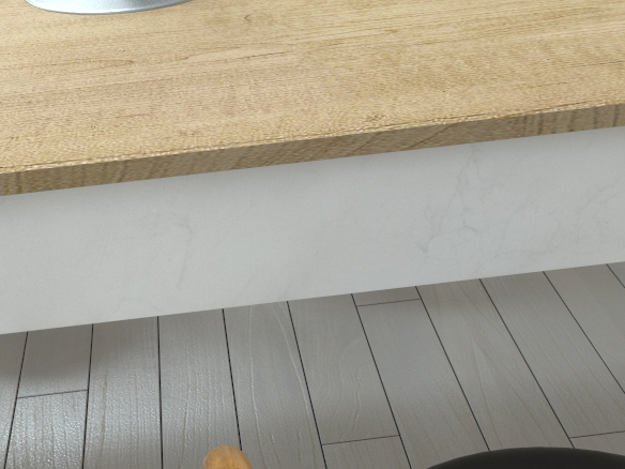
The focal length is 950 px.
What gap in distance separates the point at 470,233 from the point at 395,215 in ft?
0.24

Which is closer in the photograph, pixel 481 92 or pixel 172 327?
pixel 481 92

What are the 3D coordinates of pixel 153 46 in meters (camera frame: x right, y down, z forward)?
(-0.16, -0.19, 0.93)

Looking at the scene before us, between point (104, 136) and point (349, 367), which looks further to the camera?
point (349, 367)

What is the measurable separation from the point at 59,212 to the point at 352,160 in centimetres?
25

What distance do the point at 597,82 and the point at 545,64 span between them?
55 mm

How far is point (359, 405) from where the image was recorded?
1.66m

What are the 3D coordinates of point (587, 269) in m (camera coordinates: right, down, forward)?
(0.55, 0.07, 1.98)

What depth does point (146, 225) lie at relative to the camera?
2.67 feet

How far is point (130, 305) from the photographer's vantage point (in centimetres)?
85

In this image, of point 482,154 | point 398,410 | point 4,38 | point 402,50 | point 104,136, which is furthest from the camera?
point 398,410

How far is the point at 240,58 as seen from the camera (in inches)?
35.1

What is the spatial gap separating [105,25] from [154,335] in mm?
945

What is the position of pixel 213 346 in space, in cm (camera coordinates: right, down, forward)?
(-19, 21, 180)

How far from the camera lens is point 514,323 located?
1.84m

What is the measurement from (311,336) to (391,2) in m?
0.93

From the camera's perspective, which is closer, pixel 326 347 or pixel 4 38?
pixel 4 38

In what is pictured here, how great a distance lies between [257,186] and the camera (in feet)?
2.66

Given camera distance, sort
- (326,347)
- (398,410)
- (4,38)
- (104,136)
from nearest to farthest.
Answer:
(104,136) → (4,38) → (398,410) → (326,347)

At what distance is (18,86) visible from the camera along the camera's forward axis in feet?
2.82

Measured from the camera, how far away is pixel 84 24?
3.29ft

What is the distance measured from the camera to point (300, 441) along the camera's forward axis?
158cm

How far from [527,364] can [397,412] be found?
0.27m
